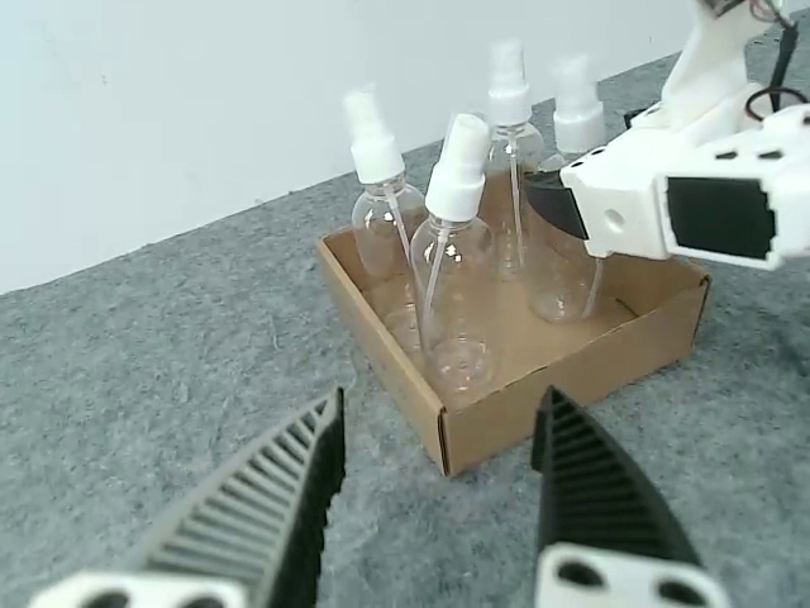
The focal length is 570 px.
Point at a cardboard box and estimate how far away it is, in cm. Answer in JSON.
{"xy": [642, 328], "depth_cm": 24.0}
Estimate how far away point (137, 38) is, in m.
0.373
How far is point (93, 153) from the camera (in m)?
0.393
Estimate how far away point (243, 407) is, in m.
0.293
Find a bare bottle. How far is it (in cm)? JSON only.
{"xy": [519, 146], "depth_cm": 29.1}
